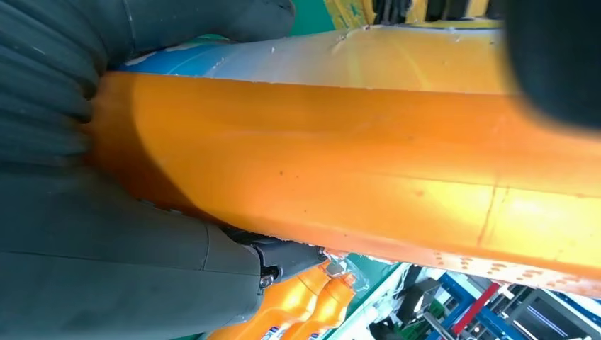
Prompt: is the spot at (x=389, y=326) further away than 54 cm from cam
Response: Yes

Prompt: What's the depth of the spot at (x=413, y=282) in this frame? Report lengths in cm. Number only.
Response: 100.9

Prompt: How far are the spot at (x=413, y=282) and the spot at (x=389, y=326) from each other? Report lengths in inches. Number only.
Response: 6.7

